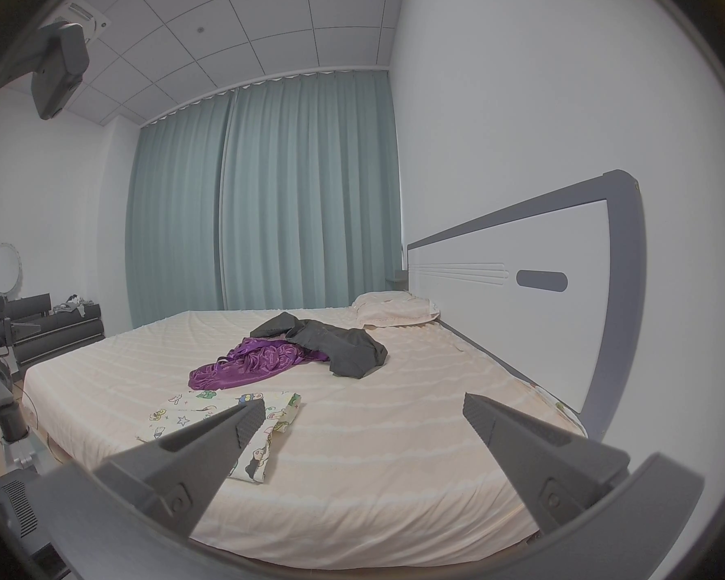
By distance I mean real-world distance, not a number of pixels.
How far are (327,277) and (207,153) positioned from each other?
189.5cm

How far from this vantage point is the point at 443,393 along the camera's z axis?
0.458 metres

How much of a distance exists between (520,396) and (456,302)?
19.41 inches

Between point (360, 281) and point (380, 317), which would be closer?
point (380, 317)

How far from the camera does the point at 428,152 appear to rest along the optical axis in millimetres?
1049

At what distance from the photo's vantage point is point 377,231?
191.0cm

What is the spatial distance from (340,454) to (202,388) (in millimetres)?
431

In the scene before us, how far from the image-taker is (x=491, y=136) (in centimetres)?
49.9

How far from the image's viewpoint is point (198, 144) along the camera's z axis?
65.50 inches

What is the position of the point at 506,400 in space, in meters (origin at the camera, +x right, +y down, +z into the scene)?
(0.324, 0.244, 0.382)

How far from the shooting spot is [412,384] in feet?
1.701

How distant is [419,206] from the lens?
1295 millimetres

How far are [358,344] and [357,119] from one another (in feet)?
7.124

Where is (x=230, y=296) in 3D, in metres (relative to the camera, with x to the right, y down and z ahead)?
(-1.283, 0.062, 1.845)

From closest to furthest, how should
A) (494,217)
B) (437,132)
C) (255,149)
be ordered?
(494,217)
(437,132)
(255,149)

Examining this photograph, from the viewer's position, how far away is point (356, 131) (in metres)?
1.763

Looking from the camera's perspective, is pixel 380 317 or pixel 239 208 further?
pixel 239 208

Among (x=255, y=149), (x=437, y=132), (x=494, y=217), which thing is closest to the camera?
(x=494, y=217)

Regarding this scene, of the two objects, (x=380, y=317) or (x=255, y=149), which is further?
(x=255, y=149)

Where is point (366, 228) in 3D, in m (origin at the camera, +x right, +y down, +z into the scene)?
(0.042, -0.566, 1.899)

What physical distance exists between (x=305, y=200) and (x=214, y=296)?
1.293 metres

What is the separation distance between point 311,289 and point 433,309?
118.5 cm

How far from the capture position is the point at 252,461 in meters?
0.244
